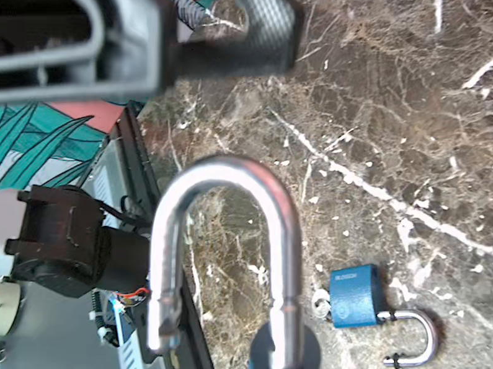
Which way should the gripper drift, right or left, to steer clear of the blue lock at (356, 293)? left
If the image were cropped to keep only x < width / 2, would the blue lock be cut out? yes
